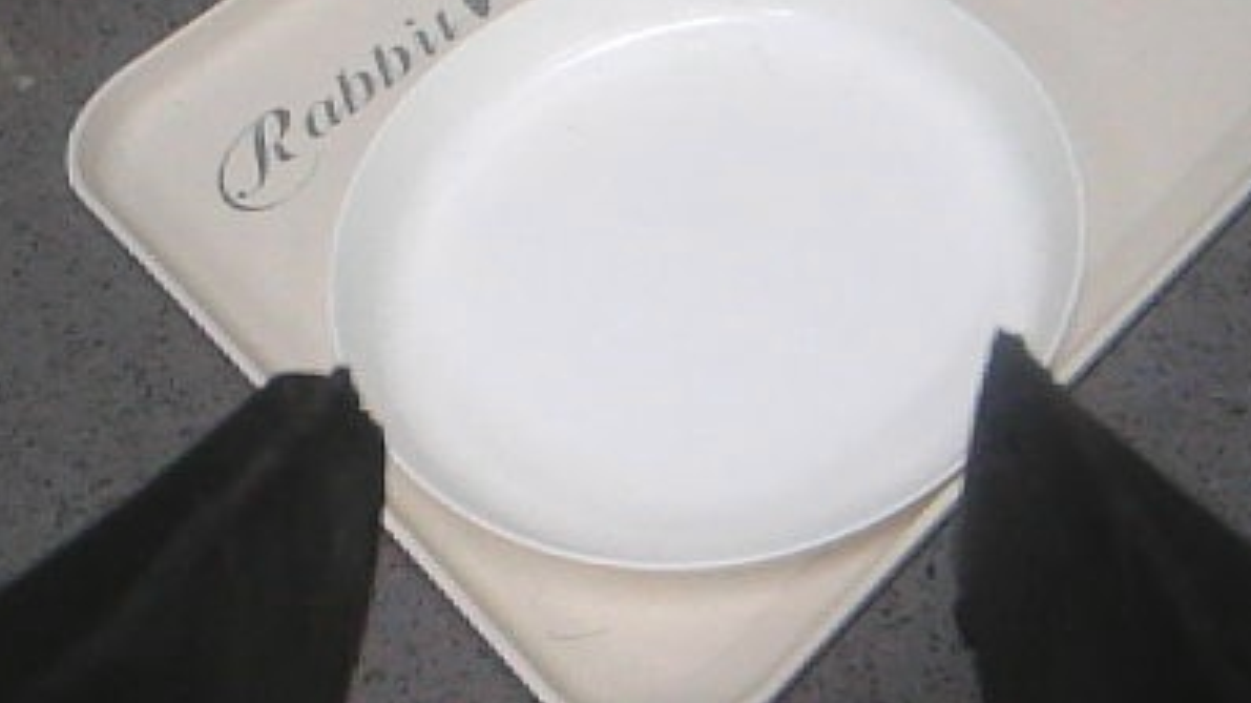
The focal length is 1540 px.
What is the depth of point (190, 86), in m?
0.458
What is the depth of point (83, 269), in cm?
42.2
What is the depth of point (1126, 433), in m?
0.345
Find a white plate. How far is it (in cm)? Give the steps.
Location: (685, 250)
Endpoints: (335, 260), (1079, 260)
Span in the image = 1079 - 335 = 744 px
True span ≈ 18.0 cm
Depth = focal length · true span / span in the image = 1540 · 18.0 / 744 = 37.3 cm
